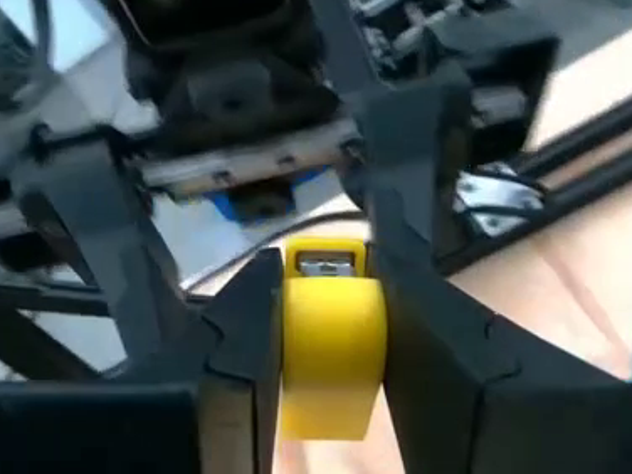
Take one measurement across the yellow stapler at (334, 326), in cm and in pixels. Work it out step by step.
Real size ≈ 4.0 cm
Edge pixels: (331, 438), (337, 233)
Size in the image = sqrt((337 - 331)^2 + (438 - 233)^2) = 205 px
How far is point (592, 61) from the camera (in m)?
0.558
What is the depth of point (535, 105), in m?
0.167
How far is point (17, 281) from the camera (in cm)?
43.6
